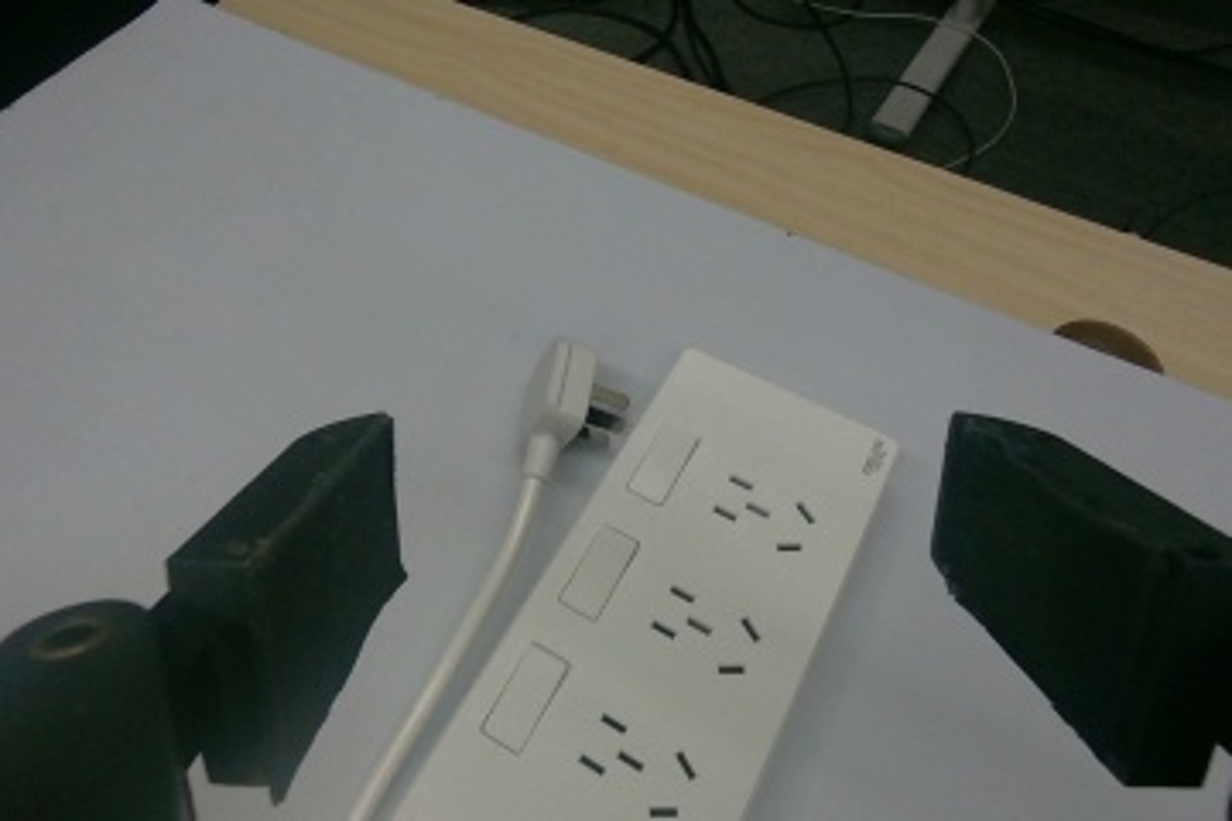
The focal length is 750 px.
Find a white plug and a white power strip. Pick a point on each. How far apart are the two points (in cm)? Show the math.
White plug: at (569, 401), depth ≈ 26.0 cm
White power strip: at (679, 607), depth ≈ 23.1 cm
Gap in the image plane ≈ 7.3 cm
Depth gap = 26.0 − 23.1 = 2.9 cm
Distance = √(gap in the image plane² + depth gap²) = √(7.3² + 2.9²) = 7.9 cm
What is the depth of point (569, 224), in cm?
34.6
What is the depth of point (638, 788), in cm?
20.7
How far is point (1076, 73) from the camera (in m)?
1.308
